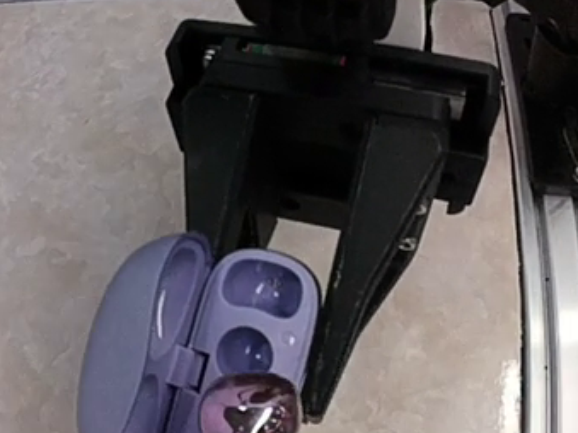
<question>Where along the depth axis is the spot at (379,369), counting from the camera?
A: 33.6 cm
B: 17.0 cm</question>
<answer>A</answer>
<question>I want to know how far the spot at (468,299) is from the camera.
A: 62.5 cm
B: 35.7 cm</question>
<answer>B</answer>
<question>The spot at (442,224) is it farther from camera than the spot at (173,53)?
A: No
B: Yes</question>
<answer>B</answer>
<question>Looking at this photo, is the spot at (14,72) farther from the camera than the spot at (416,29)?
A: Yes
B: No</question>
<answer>A</answer>
